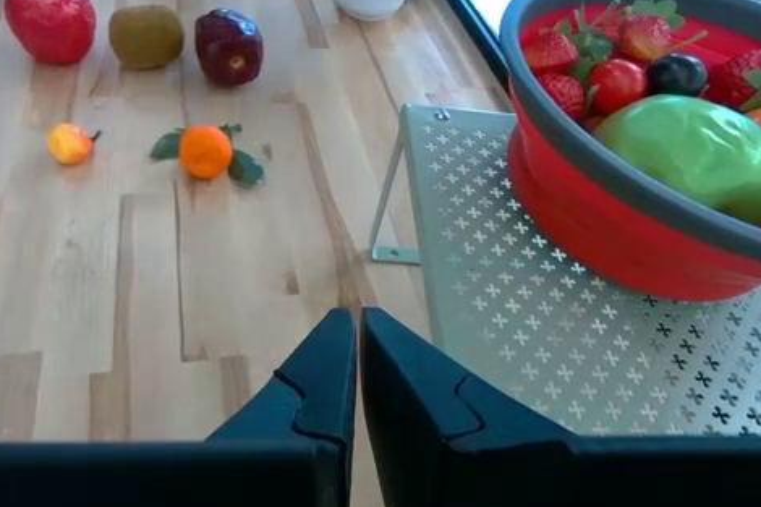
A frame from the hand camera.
### Split the photo with one vertical cut so the dark red fruit near (229, 39) and the red toy apple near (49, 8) land in different parts: is the dark red fruit near (229, 39) in the right or left part?
A: right
B: left
A

### False or true: from the camera, it is false that the dark red fruit near (229, 39) is right of the red toy apple?
A: false
B: true
A

### Reading the picture upward from its lower edge, which comes last, the dark red fruit near (229, 39) or the leaf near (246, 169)?
A: the dark red fruit
B: the leaf
A

### If the picture loses rows of pixels from its top, does the leaf outlast the red toy apple?
A: no
B: yes
B

### Suppose a camera move to centre the leaf is too large. Which side of centre will the leaf end up on, right or left?
A: right
B: left
A

### From the viewpoint of someone looking out from the camera, is the leaf on their left or right?
A: left
B: right
A

